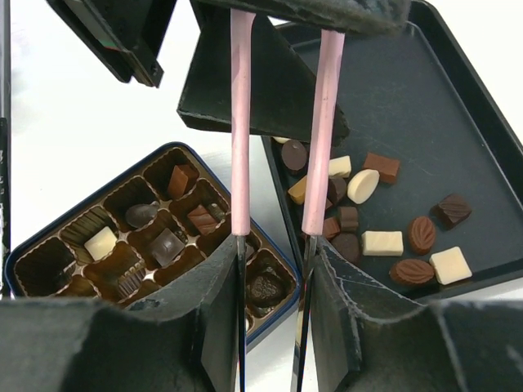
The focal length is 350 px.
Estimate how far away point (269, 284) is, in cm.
30.4
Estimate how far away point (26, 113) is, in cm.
42.2
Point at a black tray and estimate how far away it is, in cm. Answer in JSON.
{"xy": [424, 116], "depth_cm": 38.6}
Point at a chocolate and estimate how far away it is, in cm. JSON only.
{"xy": [450, 210], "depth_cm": 32.5}
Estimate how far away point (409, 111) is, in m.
0.389
